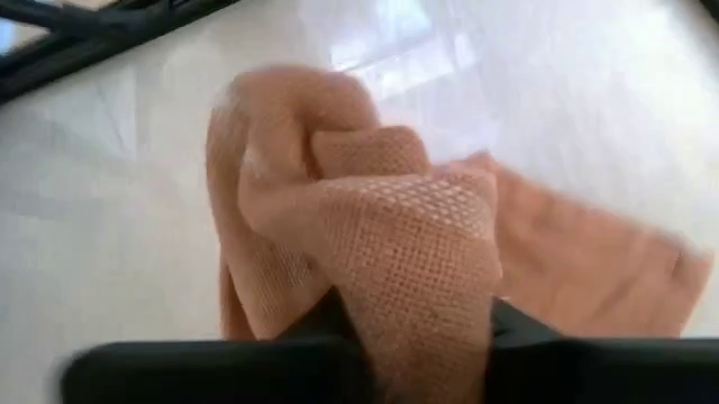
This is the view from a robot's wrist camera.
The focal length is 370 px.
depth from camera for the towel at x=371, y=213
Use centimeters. 7.0 cm
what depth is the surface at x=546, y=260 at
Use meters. 0.240 m
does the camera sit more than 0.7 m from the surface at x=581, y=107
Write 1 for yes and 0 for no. 0
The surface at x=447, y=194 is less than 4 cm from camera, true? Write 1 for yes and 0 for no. 0
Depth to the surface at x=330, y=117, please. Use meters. 0.098 m
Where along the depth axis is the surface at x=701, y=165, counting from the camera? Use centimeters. 23.7 cm
